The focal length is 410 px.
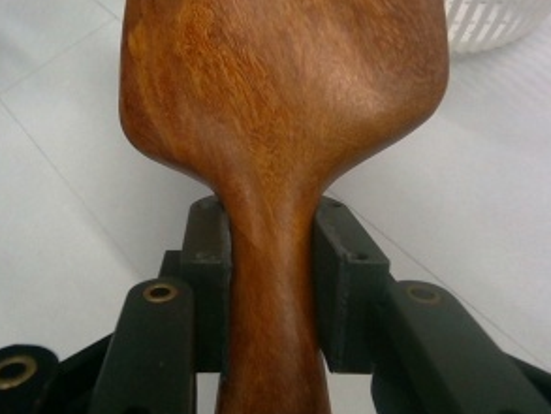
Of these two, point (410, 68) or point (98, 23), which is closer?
point (410, 68)

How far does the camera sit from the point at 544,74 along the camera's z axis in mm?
229

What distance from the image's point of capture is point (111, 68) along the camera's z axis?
0.241 m

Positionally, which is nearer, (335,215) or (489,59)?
(335,215)

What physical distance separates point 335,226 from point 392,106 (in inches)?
1.09

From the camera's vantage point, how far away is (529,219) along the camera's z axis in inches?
7.58

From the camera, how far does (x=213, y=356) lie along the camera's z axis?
0.072m

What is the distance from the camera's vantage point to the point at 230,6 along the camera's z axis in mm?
82

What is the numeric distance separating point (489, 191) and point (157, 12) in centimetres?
17.1

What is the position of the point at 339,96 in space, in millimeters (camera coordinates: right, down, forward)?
(13, -23, 86)

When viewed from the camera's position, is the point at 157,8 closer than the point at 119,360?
No

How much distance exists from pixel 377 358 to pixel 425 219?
0.132 meters

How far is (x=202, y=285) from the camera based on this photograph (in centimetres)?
7.1

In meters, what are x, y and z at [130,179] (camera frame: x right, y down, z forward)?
(-0.075, -0.014, 0.205)

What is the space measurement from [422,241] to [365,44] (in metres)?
0.123

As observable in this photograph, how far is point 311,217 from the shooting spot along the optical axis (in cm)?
8.9

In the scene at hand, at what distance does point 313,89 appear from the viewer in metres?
0.085

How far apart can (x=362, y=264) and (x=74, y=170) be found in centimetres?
18.6

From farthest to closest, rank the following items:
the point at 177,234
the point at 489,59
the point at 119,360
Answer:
1. the point at 489,59
2. the point at 177,234
3. the point at 119,360

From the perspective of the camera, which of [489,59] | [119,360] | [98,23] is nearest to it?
[119,360]

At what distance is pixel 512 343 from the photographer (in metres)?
0.169

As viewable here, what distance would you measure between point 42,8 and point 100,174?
6.11 inches

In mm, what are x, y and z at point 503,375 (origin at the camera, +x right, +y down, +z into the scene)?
(29, 21, 55)
